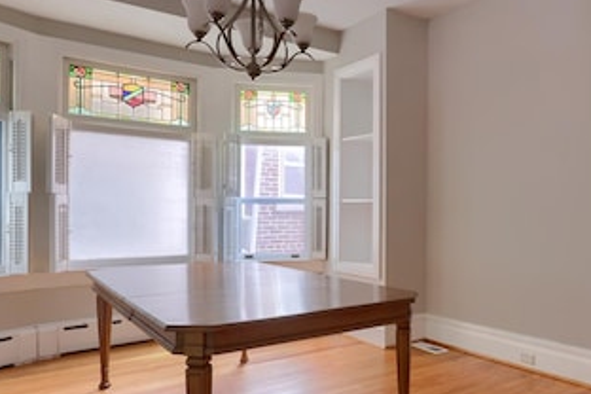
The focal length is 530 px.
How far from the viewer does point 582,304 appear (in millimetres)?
3018

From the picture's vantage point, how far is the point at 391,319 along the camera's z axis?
7.26ft

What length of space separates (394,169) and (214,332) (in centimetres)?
272

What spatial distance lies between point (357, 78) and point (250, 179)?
134 centimetres

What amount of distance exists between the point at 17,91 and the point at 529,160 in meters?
3.65

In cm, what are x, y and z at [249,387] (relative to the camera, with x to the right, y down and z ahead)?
(-26, 121, 343)

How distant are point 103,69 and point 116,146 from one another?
626 mm

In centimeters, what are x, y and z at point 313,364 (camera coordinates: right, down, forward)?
(16, 121, 382)

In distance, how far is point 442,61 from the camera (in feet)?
13.9

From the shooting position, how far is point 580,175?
3.07 meters

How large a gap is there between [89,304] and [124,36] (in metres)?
2.17

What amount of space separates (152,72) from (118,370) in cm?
245

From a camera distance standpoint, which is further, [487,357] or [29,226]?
[29,226]

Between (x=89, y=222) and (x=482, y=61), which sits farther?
(x=89, y=222)

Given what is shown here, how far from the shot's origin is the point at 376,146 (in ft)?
14.1

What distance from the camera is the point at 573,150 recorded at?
123 inches

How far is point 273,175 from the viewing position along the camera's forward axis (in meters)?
5.18

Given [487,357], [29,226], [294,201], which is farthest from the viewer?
[294,201]

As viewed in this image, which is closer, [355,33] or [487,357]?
[487,357]

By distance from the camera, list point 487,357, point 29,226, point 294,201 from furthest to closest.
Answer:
point 294,201 > point 29,226 > point 487,357

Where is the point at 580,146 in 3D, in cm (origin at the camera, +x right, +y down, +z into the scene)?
(181, -33, 308)

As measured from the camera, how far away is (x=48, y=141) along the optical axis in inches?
174

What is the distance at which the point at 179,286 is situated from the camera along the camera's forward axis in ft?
9.12
